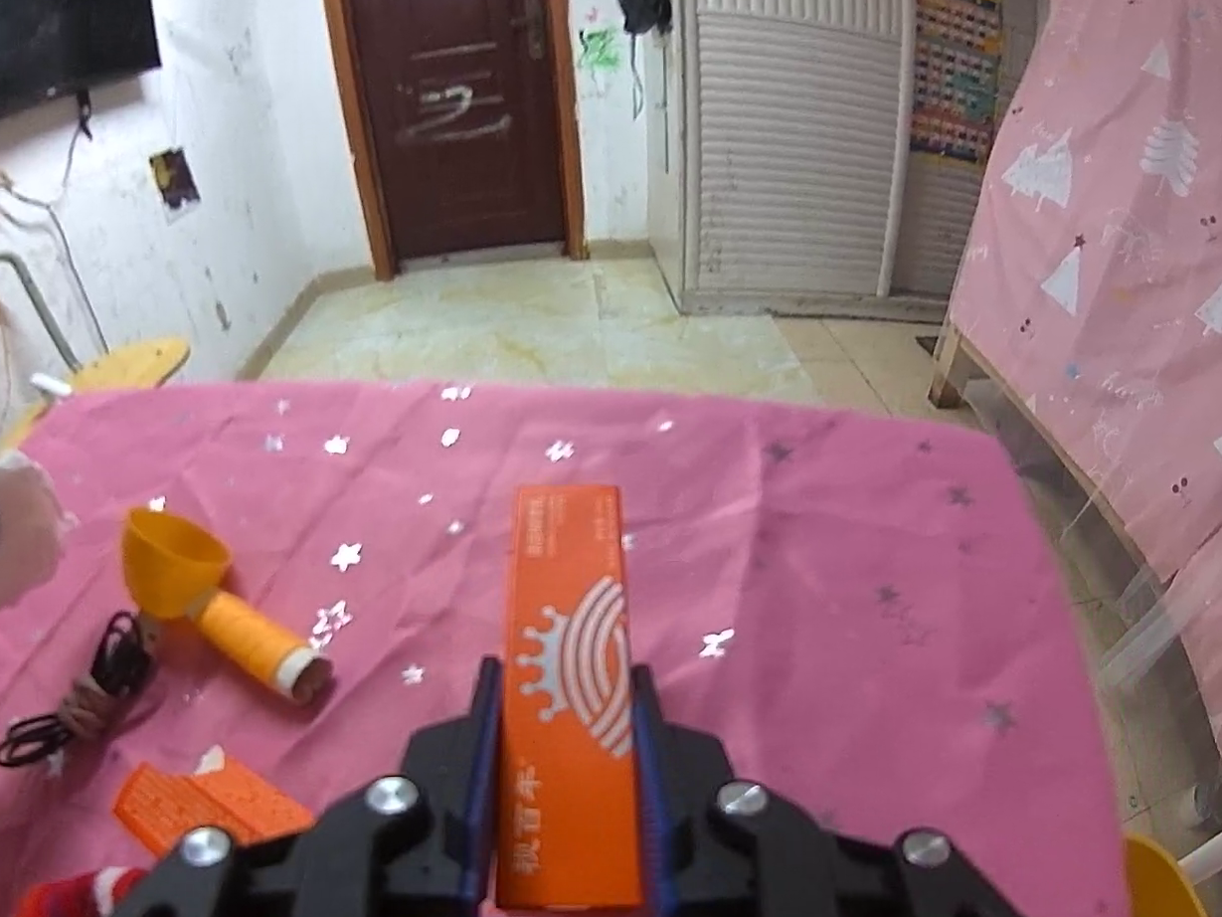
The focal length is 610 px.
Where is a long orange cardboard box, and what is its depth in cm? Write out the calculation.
Position in the image: (572, 698)
Edges: (502, 699), (630, 697)
Apparent span = √((630 − 502)² + (699 − 697)²) = 128 px
Physical span ≈ 2.2 cm
Depth = focal length × physical span / apparent span = 610 × 2.2 / 128 = 10.5 cm
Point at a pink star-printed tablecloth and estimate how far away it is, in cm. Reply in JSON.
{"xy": [850, 609], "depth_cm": 17.1}
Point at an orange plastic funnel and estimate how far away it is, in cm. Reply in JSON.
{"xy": [173, 559], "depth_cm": 16.9}
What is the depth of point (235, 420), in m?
0.272
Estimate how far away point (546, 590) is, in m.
0.119
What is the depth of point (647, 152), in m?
1.962
